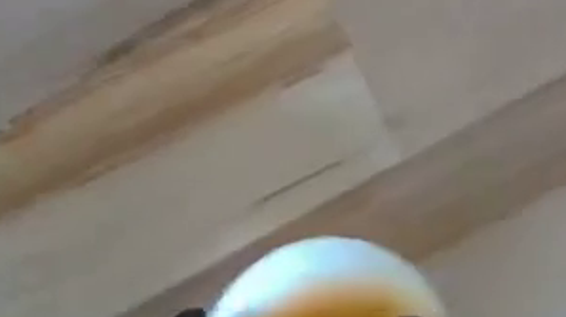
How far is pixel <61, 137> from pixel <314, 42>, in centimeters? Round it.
6 cm
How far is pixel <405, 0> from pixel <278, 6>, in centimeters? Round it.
3 cm
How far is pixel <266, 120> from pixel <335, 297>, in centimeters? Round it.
4 cm
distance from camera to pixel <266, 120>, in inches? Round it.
6 in
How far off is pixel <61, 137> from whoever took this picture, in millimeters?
135 mm
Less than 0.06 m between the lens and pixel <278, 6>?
no
